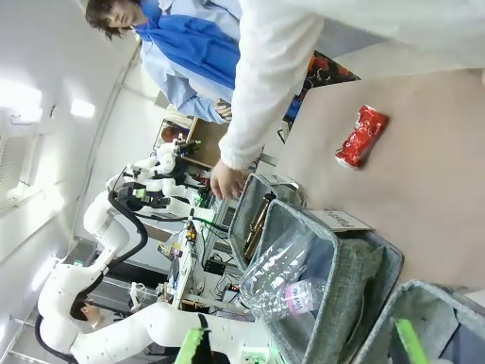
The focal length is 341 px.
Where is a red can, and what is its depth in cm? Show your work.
Location: (360, 135)
Opposite edges: (350, 133), (374, 145)
Apparent size = √((374 - 350)² + (145 - 133)²) = 27 px
Real size ≈ 5.0 cm
Distance from the camera = focal length × real size / apparent size = 341 × 5.0 / 27 = 63.1 cm
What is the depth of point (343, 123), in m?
0.748
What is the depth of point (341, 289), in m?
0.442
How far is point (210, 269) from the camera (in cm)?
261.7
